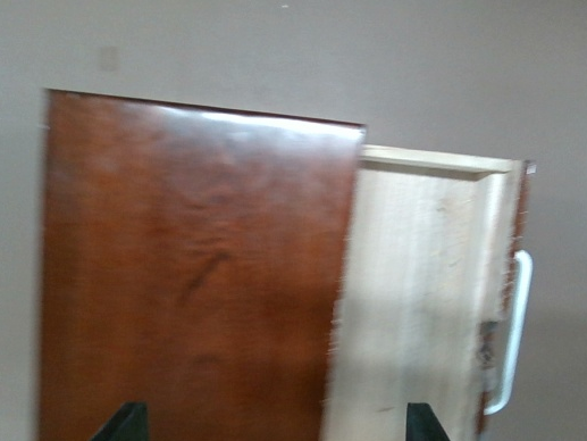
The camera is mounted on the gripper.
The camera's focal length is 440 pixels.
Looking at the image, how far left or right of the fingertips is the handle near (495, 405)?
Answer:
7.7 inches to the right
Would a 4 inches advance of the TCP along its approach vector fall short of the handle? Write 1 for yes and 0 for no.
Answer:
1
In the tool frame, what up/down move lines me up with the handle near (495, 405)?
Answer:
4.4 inches down
